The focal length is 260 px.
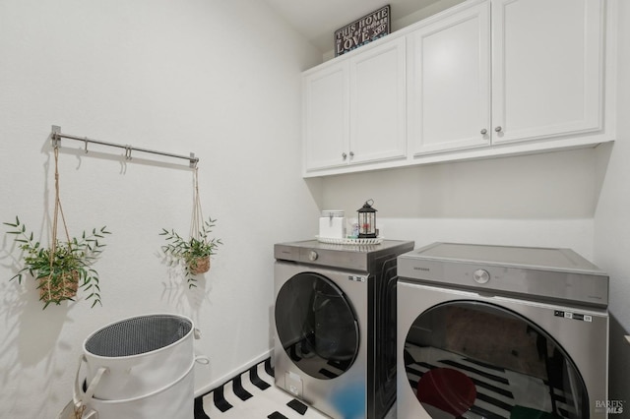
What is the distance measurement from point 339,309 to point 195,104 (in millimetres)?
1337

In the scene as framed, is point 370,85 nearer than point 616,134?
No

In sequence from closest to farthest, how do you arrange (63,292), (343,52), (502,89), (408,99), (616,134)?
(63,292) → (616,134) → (502,89) → (408,99) → (343,52)

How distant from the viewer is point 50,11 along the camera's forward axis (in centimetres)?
96

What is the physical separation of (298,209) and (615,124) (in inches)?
68.3

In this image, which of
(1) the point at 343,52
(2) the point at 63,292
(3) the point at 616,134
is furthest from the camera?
(1) the point at 343,52

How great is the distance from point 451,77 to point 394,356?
1.61 metres

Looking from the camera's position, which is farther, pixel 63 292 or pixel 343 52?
pixel 343 52

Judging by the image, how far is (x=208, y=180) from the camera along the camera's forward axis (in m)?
1.47

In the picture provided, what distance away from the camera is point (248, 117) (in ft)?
5.54

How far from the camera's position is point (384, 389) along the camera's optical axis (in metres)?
1.37

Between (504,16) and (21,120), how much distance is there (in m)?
2.09

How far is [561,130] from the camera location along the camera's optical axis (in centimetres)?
118

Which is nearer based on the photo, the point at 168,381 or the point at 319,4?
the point at 168,381

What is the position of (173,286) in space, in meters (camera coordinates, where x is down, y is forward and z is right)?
(0.39, 1.31, -0.71)

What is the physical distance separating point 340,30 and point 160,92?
140 centimetres

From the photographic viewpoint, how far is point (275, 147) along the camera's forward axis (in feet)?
6.16

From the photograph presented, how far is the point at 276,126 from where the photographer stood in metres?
1.88

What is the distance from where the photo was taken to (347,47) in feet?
6.30

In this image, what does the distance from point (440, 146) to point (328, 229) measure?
848 millimetres

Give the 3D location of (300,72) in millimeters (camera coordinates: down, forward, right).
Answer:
(-1104, 2090, -115)

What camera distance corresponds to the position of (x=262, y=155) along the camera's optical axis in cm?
178

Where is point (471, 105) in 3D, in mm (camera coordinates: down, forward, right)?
(-556, 1392, 835)
